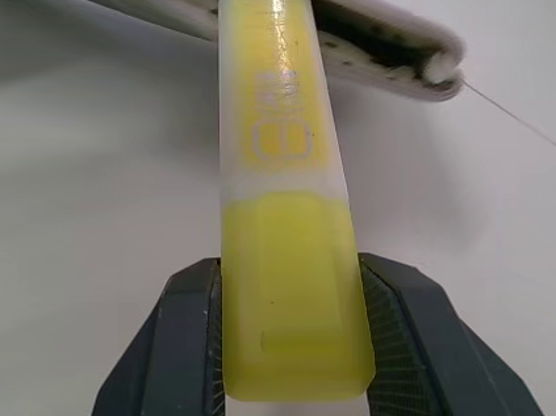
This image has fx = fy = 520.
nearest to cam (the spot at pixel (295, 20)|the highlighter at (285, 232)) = The highlighter at (285, 232).
